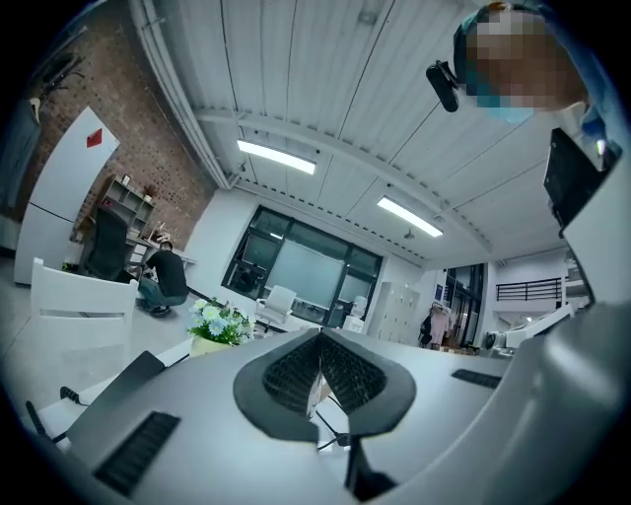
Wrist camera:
How far away from the viewer does the point at <393, 278> sit in feet?
Answer: 22.8
Need depth of the point at <437, 217> from the camera. Report lengths in feet.
Answer: 13.5
Tell me if the point at <197, 233> is nearer to the camera than 10 feet. (Y/N)
Answer: N
